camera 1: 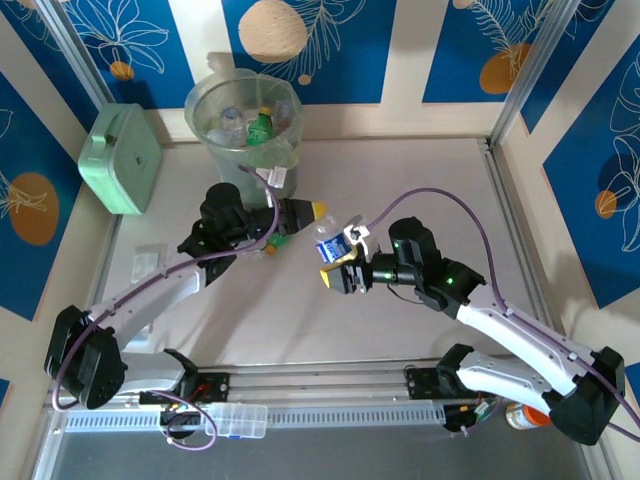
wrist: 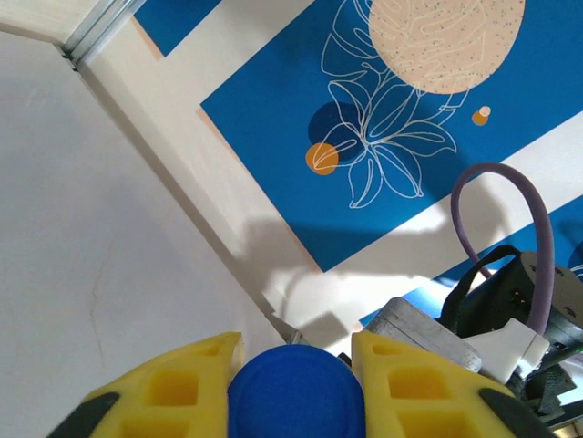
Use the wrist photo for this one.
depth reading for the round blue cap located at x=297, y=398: 7.5cm
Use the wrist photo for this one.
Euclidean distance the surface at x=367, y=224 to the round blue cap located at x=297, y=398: 63.1cm
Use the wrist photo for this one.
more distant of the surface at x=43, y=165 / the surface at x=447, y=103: the surface at x=447, y=103
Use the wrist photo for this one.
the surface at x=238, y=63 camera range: 66.4cm
